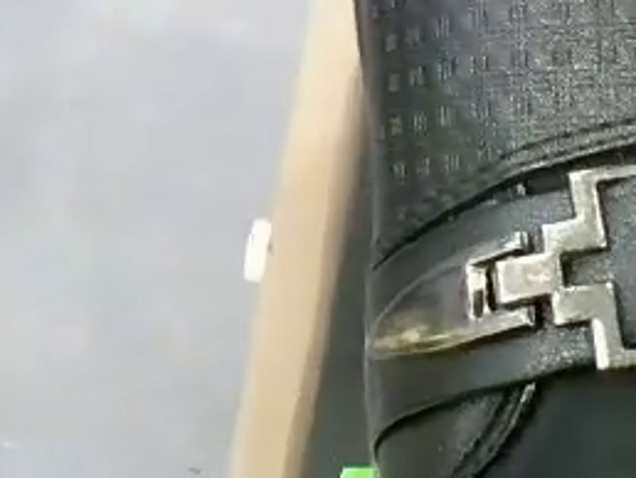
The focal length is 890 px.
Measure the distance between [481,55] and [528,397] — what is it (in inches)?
1.61

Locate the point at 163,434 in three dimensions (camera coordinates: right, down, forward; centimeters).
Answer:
(-21.6, 27.0, 120.8)

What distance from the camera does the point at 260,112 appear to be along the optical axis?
124.9 cm

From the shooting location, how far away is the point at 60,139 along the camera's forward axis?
4.092ft

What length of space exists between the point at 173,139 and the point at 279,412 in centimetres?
94.9

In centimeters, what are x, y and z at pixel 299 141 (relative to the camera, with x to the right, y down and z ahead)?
(-0.7, -3.7, 33.5)

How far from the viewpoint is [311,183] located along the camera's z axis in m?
0.332

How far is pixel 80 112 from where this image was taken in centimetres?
125.1

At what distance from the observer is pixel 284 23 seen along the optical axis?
4.140 feet

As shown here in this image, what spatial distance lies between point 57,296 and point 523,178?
1.196m

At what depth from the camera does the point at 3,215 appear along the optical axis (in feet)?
4.056

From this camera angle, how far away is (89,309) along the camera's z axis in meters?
1.224

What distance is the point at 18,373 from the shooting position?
121.5 centimetres

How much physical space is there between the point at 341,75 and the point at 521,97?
0.233m

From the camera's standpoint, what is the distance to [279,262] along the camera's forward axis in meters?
0.339

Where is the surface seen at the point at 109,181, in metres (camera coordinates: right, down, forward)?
(-0.295, -0.083, 1.241)

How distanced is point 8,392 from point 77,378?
0.107 m

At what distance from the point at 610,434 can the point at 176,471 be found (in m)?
1.175
